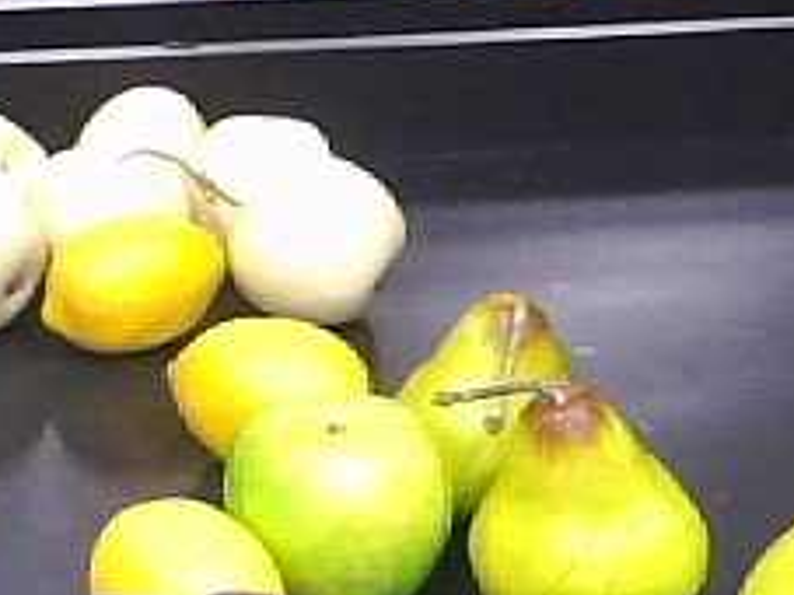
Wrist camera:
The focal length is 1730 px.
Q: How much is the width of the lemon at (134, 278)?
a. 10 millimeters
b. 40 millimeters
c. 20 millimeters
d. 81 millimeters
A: d
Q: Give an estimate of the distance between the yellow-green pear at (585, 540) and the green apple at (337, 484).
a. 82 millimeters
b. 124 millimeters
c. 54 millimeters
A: a
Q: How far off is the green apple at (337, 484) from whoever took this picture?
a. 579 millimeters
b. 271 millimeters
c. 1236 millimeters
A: a
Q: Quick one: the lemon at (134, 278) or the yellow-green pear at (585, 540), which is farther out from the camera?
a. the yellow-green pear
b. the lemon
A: b
